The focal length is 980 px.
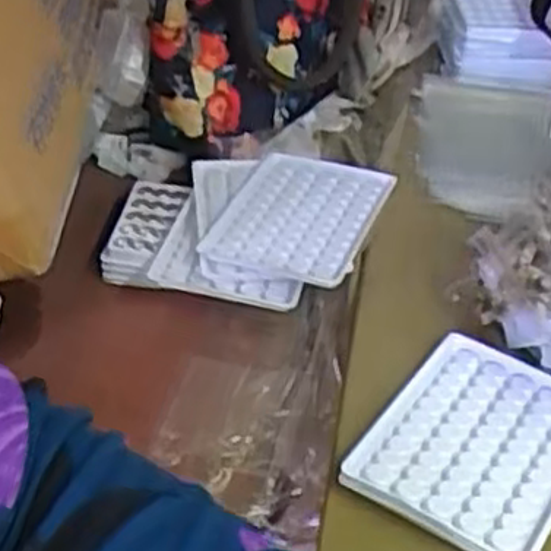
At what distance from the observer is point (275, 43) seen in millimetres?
717

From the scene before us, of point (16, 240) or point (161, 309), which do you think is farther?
point (161, 309)

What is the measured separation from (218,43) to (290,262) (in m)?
0.180

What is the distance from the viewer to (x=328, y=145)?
0.760 m

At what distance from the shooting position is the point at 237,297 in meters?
0.595

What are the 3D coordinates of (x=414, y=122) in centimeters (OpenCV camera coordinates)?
(10.5, -11.6, 75.4)

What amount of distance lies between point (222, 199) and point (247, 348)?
0.379 ft

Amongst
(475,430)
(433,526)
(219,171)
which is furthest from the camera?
(219,171)

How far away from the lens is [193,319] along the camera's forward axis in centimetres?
61.7

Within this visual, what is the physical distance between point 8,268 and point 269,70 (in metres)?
0.272

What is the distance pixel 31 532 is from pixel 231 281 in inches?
11.19

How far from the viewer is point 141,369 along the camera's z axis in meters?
0.589

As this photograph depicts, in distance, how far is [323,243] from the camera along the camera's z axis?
610mm

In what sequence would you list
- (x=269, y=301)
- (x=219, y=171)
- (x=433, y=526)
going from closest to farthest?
(x=433, y=526), (x=269, y=301), (x=219, y=171)

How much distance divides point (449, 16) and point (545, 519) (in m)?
0.474

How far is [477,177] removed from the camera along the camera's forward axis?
65.4 cm

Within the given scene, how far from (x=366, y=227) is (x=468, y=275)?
3.28 inches

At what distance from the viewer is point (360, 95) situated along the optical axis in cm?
78.7

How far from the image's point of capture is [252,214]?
0.634 metres

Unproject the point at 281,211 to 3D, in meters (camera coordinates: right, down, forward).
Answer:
(0.004, -0.041, 0.637)

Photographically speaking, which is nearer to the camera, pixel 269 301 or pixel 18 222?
pixel 18 222

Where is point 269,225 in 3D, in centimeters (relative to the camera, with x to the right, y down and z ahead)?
(-0.4, -3.1, 62.6)

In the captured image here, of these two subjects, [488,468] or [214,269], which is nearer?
[488,468]
